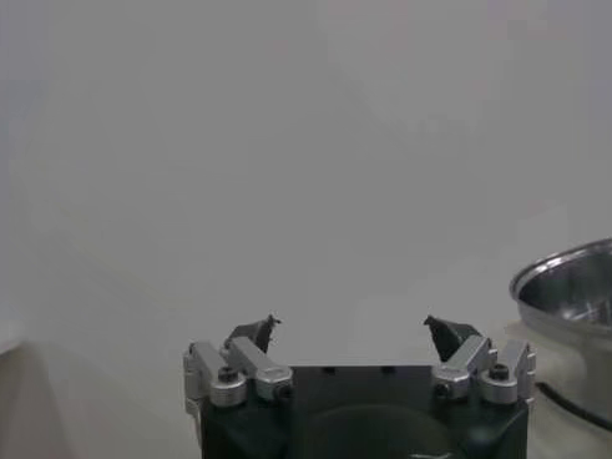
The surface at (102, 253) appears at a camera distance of sixty-three centimetres.
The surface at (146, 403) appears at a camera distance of sixty-six centimetres.
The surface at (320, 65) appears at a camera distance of fifty-nine centimetres.
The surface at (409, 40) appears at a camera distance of fifty-eight centimetres.
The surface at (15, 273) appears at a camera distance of sixty-four centimetres.
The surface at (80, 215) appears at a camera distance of sixty-two centimetres.
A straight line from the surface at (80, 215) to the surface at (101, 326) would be seventeen centimetres long.
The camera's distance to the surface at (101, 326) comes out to sixty-four centimetres.
